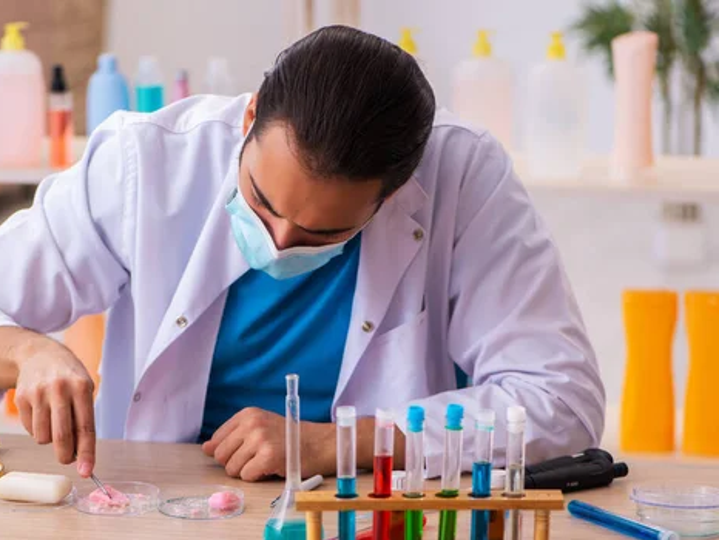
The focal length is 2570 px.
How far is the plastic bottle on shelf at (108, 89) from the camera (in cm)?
367.8
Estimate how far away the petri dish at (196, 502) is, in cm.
253.3
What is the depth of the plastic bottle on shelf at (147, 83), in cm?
367.4
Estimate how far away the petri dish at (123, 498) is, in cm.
254.7
